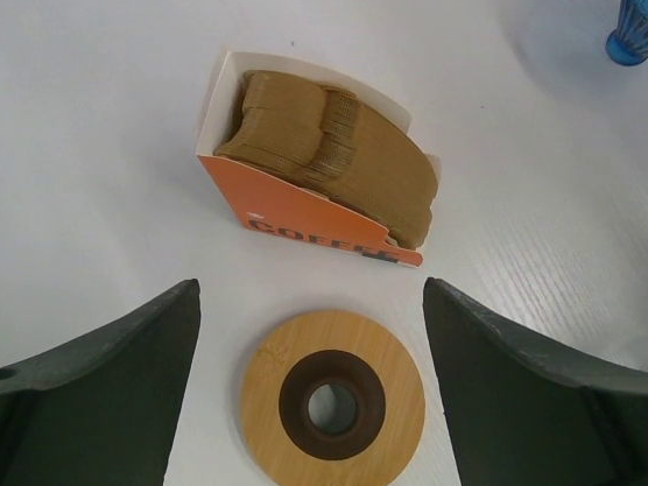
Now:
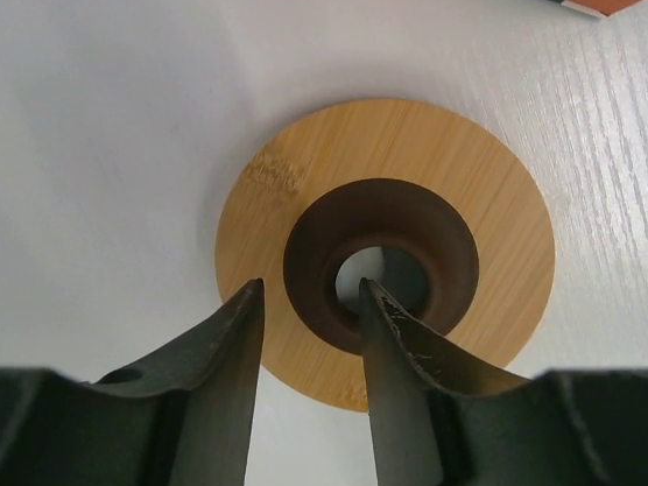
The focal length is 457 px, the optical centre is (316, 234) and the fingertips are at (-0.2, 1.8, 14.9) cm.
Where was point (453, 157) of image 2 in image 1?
[360, 336]
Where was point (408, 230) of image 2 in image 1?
[343, 374]
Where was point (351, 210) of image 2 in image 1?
[313, 367]
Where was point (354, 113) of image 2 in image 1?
[310, 318]
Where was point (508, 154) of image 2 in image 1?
[387, 332]
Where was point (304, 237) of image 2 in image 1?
[289, 385]
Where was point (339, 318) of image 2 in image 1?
[312, 434]
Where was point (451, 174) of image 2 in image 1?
[361, 344]
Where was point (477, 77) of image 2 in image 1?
[366, 297]
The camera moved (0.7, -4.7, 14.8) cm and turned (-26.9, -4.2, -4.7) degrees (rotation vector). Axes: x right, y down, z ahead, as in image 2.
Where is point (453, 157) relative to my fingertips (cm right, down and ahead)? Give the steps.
In image 1: (360, 336)
Lens distortion: small
With the camera's turn undone = (360, 336) rotated by (26.9, 4.2, 4.7) degrees = (395, 122)
Parallax in x = 395 - 453 = -58 px
Pixels from centre = 395 - 316 = 79 px
Depth = (focal length · move right - pixels from centre · move ahead) / parallax = (457 · 0.7 - 79 · 14.8) / (-58) = (319.9 - 1169.2) / (-58) = -849.3 / (-58) = 14.6 cm
Right of the camera = (x - centre x) · depth / focal length = (453 - 316) · 14.6 / 457 = 4.4 cm
Down from the camera = (y - centre y) · depth / focal length = (157 - 234) · 14.6 / 457 = -2.5 cm
From the fingertips = (right, down, depth) - fingertips = (4.4, -2.5, 14.6) - (-0.2, 1.8, 14.9) = (4.6, -4.3, -0.3) cm
Between the fingers? no
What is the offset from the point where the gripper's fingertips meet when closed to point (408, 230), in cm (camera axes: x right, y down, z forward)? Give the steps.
In image 1: (343, 374)
Lens distortion: small
With the camera's turn undone = (343, 374) rotated by (26.9, 4.2, 4.7) degrees = (374, 158)
Parallax in y = 158 - 230 = -72 px
Pixels from centre = 158 - 234 = -76 px
Depth = (focal length · move down - pixels from centre · move ahead) / parallax = (457 · (-4.7) - (-76) · 14.8) / (-72) = (-2147.9 - (-1124.8)) / (-72) = -1023.1 / (-72) = 14.2 cm
Right of the camera = (x - centre x) · depth / focal length = (408 - 316) · 14.2 / 457 = 2.9 cm
Down from the camera = (y - centre y) · depth / focal length = (230 - 234) · 14.2 / 457 = -0.1 cm
From the fingertips = (right, down, depth) - fingertips = (2.9, -0.1, 14.2) - (-0.2, 1.8, 14.9) = (3.1, -1.9, -0.7) cm
Between the fingers? maybe
